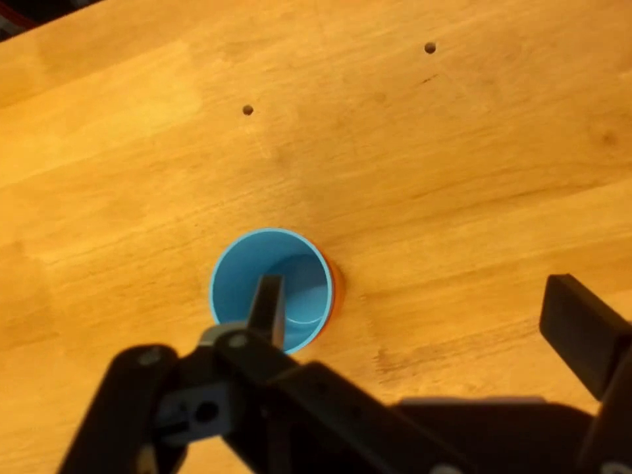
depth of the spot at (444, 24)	0.38 m
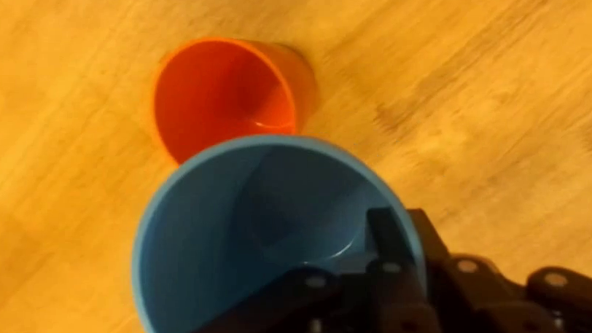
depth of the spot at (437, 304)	0.13 m
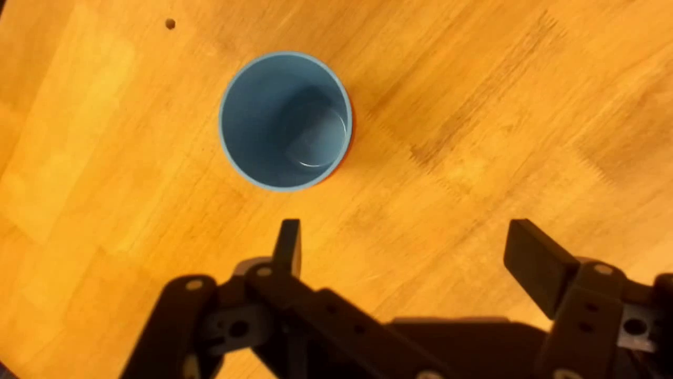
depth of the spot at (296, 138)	0.32 m
